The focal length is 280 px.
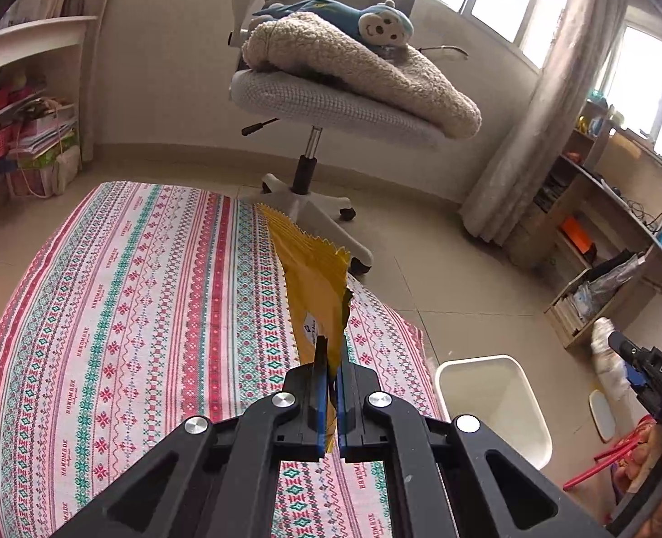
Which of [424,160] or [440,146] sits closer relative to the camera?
[440,146]

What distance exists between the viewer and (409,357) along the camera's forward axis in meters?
0.366

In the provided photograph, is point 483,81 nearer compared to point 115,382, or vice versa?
point 115,382

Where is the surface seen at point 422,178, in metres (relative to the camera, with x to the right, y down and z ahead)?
(0.486, -0.482, 1.380)

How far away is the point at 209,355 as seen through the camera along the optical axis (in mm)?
283

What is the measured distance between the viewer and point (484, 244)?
1434 millimetres

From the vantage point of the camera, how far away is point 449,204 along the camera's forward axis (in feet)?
4.897

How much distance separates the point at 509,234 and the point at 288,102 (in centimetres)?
150.6

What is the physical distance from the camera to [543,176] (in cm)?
109.6

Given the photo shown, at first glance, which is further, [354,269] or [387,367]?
[354,269]

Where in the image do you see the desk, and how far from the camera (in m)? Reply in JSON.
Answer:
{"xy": [124, 303], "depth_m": 0.282}

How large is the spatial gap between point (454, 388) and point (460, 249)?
39.88 inches

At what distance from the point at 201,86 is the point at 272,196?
2.143 feet

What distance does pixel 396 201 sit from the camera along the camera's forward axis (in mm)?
1415

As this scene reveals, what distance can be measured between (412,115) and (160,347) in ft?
1.917

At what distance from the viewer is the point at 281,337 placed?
1.088 ft

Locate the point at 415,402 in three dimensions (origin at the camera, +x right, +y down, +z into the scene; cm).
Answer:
(10.6, 16.7, 31.2)

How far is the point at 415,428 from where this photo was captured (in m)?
0.061
